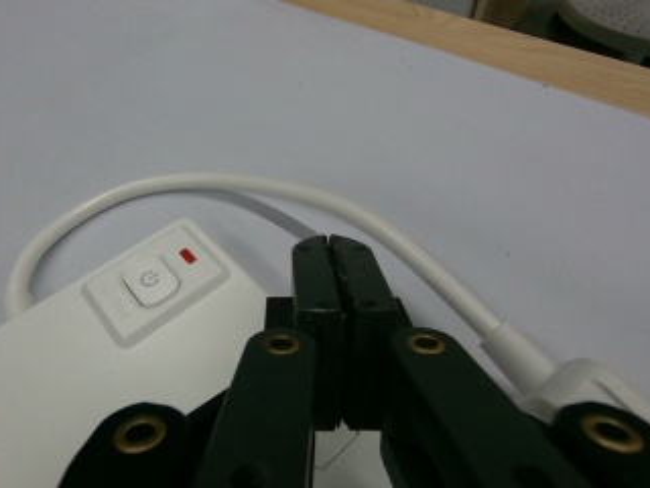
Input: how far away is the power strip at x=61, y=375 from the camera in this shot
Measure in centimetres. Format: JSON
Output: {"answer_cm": 11.3}
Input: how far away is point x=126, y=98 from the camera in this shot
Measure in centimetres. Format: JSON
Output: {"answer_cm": 23.7}
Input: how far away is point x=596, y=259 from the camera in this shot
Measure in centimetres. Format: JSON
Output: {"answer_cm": 17.6}
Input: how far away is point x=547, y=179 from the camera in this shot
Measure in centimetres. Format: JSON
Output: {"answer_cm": 20.3}
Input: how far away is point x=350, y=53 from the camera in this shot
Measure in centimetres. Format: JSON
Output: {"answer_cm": 26.9}
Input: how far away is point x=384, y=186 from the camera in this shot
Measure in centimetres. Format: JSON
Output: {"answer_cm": 19.8}
